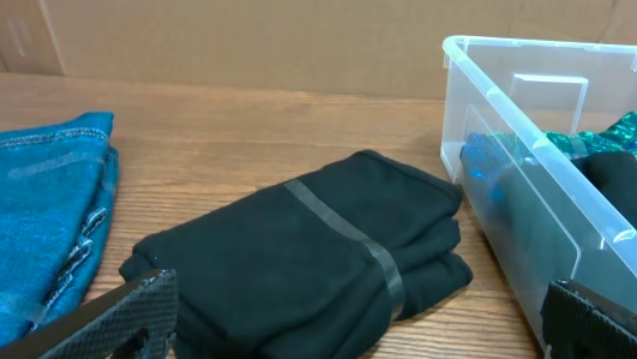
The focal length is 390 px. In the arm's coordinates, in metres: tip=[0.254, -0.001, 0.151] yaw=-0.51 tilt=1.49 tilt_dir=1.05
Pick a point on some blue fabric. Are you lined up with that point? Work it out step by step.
Blue fabric: pixel (46, 165)
Spot straight below the gripper: below the image
Gap right in the image ≈ -0.258 m
Gap up in the image ≈ 0.210 m
Image right, in the arm's axes = (cos(yaw), sin(yaw)) = (cos(-0.51), sin(-0.51)) = (0.873, -0.488)
Image up, in the arm's axes = (-sin(yaw), cos(yaw)) = (0.488, 0.873)
Move = gap right * image right + gap up * image up = -0.258 * (0.873, -0.488) + 0.210 * (0.488, 0.873) = (-0.123, 0.309) m
New position = tip + move = (0.254, -0.001) + (-0.123, 0.309) = (0.131, 0.308) m
Distance to move = sqrt((-0.123)^2 + 0.309^2) = 0.333 m
Lined up (within 0.02 m)? 0.333 >= 0.02, so no
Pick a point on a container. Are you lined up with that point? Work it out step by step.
Container: pixel (532, 87)
Spot straight below the gripper: below the image
Gap right in the image ≈ 0.203 m
Gap up in the image ≈ 0.364 m
Image right, in the arm's axes = (cos(yaw), sin(yaw)) = (cos(-0.51), sin(-0.51)) = (0.873, -0.488)
Image up, in the arm's axes = (-sin(yaw), cos(yaw)) = (0.488, 0.873)
Move = gap right * image right + gap up * image up = 0.203 * (0.873, -0.488) + 0.364 * (0.488, 0.873) = (0.355, 0.219) m
New position = tip + move = (0.254, -0.001) + (0.355, 0.219) = (0.609, 0.218) m
Distance to move = sqrt(0.355^2 + 0.219^2) = 0.417 m
Lined up (within 0.02 m)? 0.417 >= 0.02, so no
